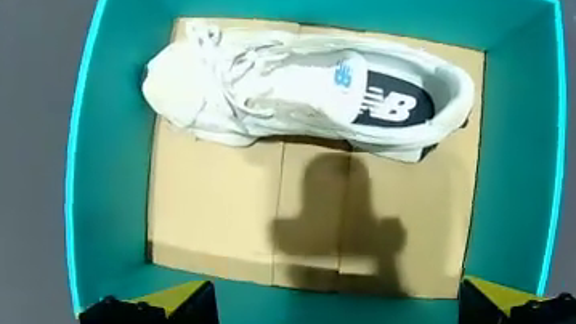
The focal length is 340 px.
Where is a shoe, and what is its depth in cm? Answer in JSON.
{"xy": [236, 85], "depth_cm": 24.4}
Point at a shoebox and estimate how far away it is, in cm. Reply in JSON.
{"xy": [304, 214], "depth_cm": 33.7}
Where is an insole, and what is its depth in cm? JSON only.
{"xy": [392, 101], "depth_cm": 30.0}
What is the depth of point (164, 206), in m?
0.324
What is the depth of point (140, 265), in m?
0.306
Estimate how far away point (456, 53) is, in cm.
35.1
